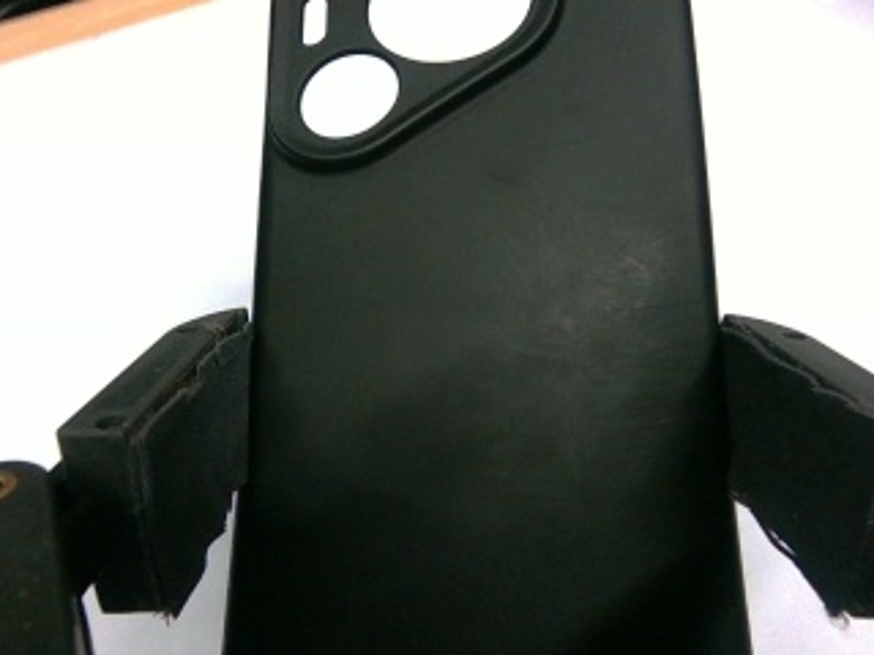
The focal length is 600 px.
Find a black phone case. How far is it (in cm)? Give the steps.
Pixel: (484, 506)
Edges: (256, 325), (715, 327)
Apparent span = sqrt((715 - 256)^2 + (327 - 325)^2) = 459 px
Actual span ≈ 7.1 cm
Distance = focal length * actual span / apparent span = 600 * 7.1 / 459 = 9.3 cm
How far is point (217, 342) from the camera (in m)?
0.086
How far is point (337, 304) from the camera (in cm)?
9.6
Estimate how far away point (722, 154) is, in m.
0.252
